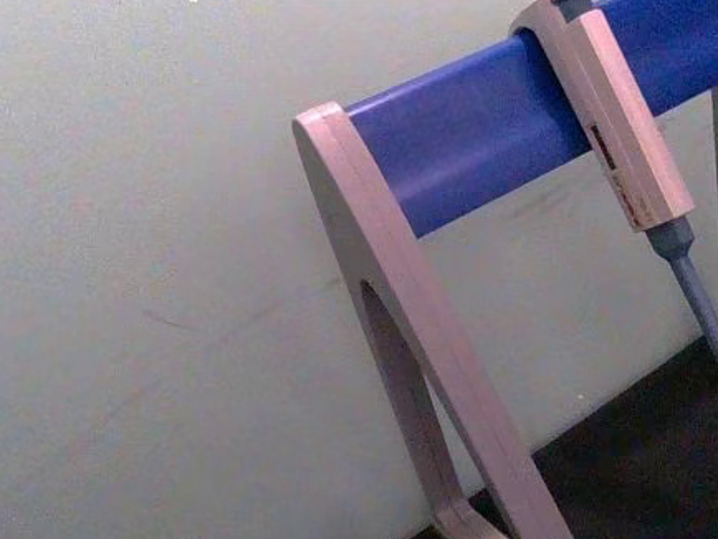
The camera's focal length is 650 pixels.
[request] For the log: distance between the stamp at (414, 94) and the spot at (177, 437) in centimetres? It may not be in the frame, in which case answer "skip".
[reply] skip
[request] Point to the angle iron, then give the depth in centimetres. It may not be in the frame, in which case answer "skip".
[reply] skip
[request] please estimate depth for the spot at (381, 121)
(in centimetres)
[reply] 19.9
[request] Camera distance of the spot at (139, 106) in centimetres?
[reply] 34.4
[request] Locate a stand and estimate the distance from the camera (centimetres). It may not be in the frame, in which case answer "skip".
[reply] (555, 123), 21.4 centimetres
